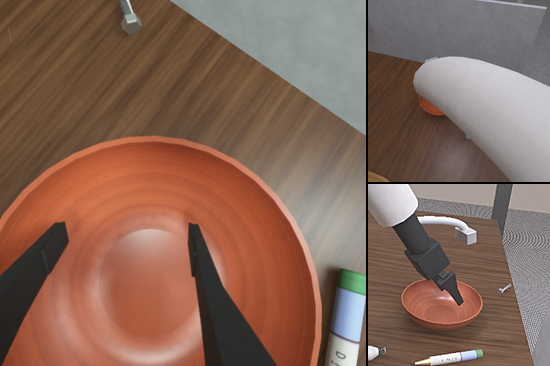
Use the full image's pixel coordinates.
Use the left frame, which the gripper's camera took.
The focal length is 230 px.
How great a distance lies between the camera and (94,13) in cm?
17.0

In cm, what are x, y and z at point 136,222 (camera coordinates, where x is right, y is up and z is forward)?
(-3.1, -2.6, 15.1)

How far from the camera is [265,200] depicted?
0.425ft

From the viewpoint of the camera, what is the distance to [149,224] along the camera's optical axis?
5.98 inches

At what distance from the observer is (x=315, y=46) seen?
20.09 inches

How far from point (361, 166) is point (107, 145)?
0.182 meters

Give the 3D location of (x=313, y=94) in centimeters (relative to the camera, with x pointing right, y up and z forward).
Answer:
(31.8, 21.9, 61.3)

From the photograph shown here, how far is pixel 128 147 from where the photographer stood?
0.121m

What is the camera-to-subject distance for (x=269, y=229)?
136 millimetres

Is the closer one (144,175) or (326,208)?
(144,175)

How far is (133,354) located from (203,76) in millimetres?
192

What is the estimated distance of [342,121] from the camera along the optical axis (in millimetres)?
188

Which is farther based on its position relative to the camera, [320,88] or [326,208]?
[320,88]

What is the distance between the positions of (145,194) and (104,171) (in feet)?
0.102

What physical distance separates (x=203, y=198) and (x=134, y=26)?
131mm

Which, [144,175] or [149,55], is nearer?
[144,175]

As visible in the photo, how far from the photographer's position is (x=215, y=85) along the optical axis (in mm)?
177

